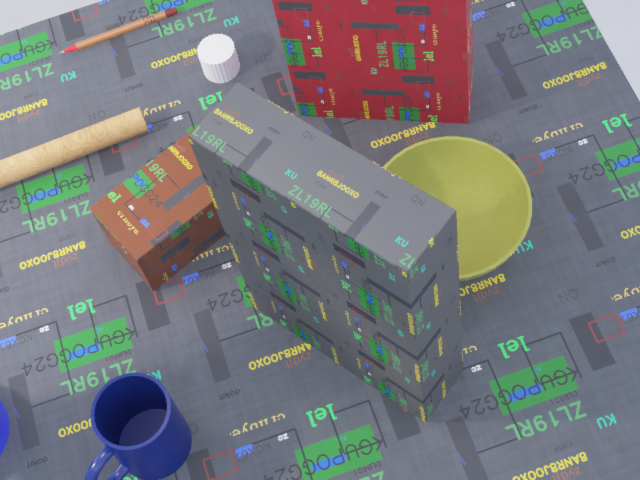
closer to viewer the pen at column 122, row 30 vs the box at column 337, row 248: the box
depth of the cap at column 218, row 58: 119.9 centimeters
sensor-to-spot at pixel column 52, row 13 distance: 240.5 centimeters
